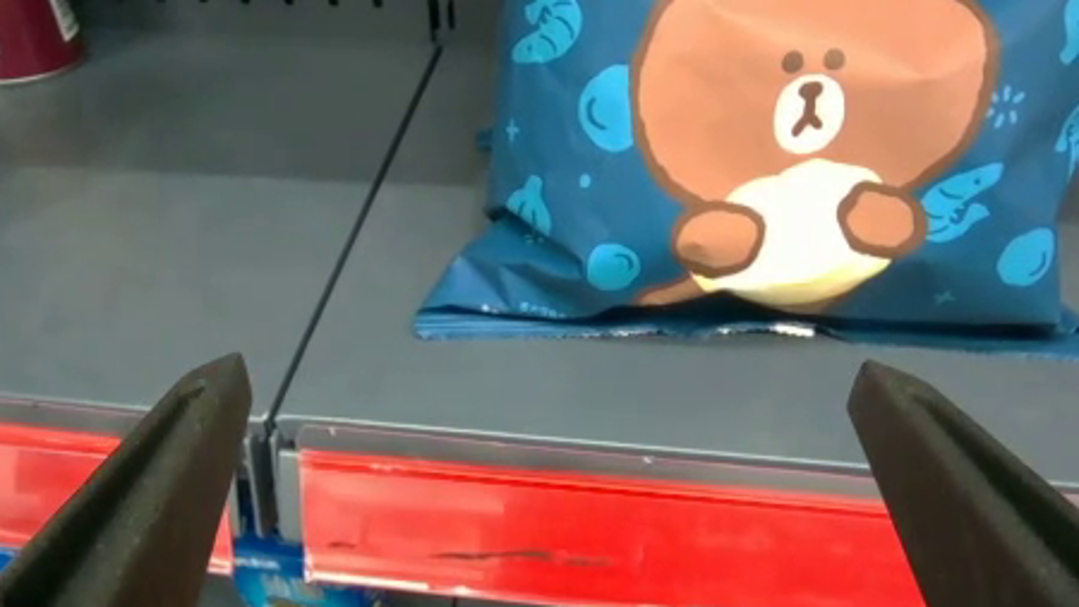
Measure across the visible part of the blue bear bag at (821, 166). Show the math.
Actual span: about 15.9 cm
Edges: (492, 166), (1075, 166)
Span in pixels = 1075 - 492 = 583 px
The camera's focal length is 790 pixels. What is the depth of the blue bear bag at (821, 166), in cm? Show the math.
Distance from the camera = focal length * actual span / span in pixels = 790 * 15.9 / 583 = 21.5 cm
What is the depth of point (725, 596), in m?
0.223
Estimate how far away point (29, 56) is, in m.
0.372
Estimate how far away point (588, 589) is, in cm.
22.7
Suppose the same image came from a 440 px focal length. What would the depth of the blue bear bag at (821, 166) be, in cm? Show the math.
Distance from the camera = focal length * actual span / span in pixels = 440 * 15.9 / 583 = 12.0 cm
